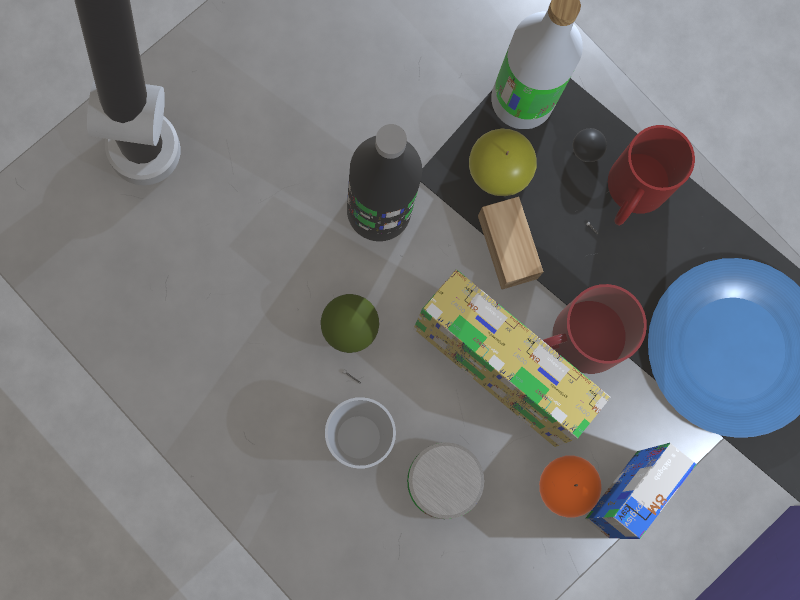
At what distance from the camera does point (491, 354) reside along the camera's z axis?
1483 mm

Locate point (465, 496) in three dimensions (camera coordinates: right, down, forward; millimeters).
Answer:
(73, 219, 1570)

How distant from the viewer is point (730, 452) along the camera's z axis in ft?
8.268

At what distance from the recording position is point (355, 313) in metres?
1.566

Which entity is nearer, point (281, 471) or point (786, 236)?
point (281, 471)

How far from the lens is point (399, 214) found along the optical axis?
1527 mm

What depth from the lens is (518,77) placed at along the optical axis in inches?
59.95

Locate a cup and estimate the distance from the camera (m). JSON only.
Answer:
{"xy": [360, 432], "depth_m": 1.606}

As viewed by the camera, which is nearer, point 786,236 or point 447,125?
point 447,125

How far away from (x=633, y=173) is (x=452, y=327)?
0.273m

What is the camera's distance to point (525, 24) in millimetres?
1484

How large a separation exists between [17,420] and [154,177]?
3.262 feet

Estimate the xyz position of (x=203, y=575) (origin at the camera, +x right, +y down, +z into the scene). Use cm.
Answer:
(-34.0, 47.6, 243.6)

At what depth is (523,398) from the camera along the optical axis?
4.930 ft

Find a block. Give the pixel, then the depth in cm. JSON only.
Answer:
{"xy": [510, 243], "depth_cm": 160.5}

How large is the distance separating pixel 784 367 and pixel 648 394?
0.163 metres

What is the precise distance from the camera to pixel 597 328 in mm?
1638

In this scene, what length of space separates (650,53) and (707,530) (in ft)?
2.900

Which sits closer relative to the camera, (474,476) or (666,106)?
(474,476)
